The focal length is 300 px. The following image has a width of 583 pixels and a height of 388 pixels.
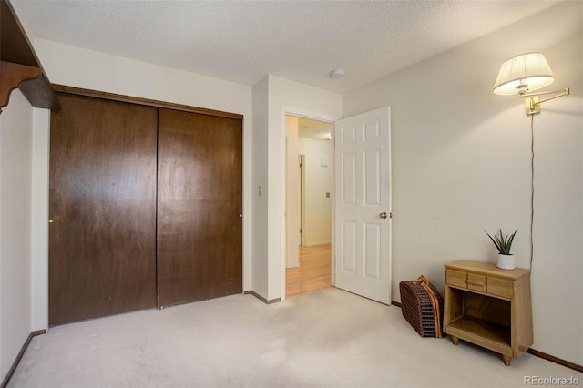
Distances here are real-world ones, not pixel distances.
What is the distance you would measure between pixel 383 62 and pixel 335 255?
2.21m

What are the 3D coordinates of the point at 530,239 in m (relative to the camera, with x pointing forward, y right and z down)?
(2.15, 1.72, 0.33)

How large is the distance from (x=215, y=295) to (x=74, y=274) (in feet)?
4.29

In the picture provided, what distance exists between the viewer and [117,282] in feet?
9.04

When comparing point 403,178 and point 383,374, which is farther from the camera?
point 403,178

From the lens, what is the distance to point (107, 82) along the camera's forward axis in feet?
8.88

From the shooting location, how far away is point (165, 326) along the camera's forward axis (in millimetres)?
2539

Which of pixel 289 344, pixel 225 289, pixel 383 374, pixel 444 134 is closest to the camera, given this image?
pixel 383 374

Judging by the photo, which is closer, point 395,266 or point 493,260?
point 493,260

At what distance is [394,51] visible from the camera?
2664mm

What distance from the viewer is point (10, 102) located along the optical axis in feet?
6.22

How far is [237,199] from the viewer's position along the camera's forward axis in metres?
3.40

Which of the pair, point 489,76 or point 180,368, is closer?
point 180,368

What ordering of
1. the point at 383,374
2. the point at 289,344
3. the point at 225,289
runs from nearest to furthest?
1. the point at 383,374
2. the point at 289,344
3. the point at 225,289

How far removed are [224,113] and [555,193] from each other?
9.75ft

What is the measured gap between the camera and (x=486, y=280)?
207 centimetres

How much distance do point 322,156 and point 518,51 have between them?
4.97 meters

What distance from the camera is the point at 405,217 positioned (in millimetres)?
3029

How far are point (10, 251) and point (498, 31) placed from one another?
12.5 ft

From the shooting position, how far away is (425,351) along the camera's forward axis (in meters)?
2.15

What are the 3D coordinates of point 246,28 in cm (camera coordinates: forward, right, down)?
(229, -35, -127)

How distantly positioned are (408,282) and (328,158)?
4825 mm

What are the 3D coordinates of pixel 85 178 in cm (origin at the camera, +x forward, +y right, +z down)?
(262, -181, -14)
